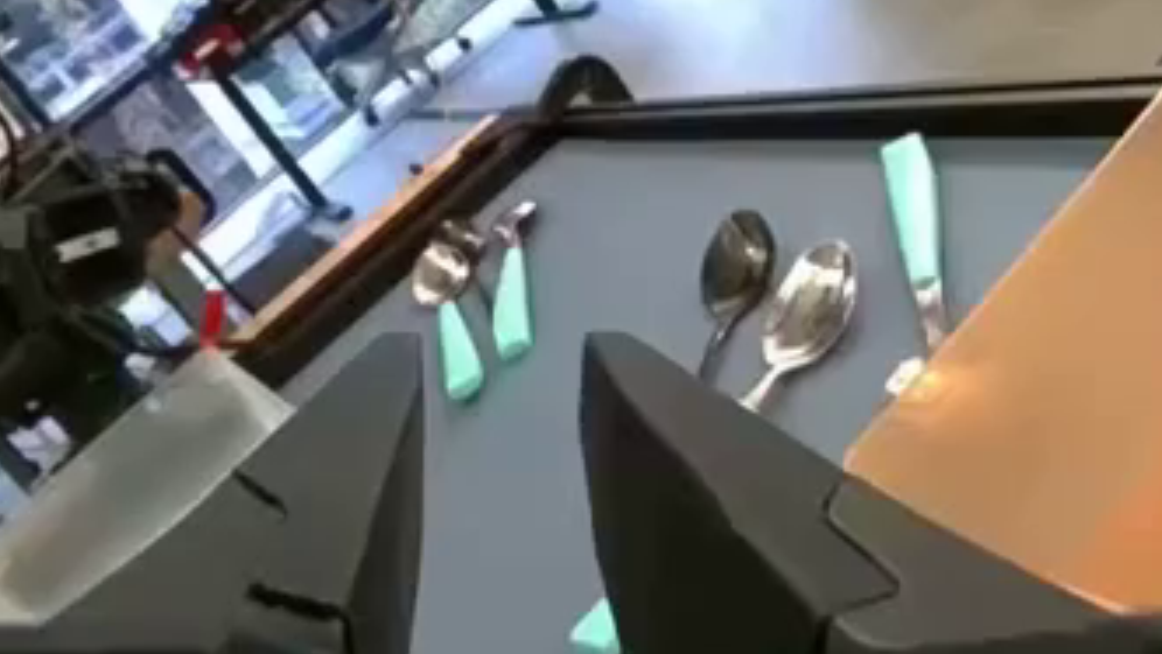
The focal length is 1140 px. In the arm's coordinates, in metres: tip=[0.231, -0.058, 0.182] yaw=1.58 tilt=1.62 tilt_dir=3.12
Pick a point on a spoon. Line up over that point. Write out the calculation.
Spoon: at (817, 299)
Going straight down, the gripper lands: below the image
Gap right in the image ≈ 0.051 m
Gap up in the image ≈ 0.300 m
Image right, in the arm's axes = (cos(yaw), sin(yaw)) = (cos(1.58), sin(1.58)) = (-0.009, 1.000)
Image up, in the arm's axes = (-sin(yaw), cos(yaw)) = (-1.000, -0.009)
Move = gap right × image right + gap up × image up = 0.051 × (-0.009, 1.000) + 0.300 × (-1.000, -0.009) = (-0.300, 0.048) m
Goal = tip + move = (0.231, -0.058) + (-0.300, 0.048) = (-0.069, -0.010) m
Length of the move = √((-0.300)² + 0.048²) = 0.304 m
Lined up before the move (within 0.02 m)? 0.304 ≥ 0.02, so no
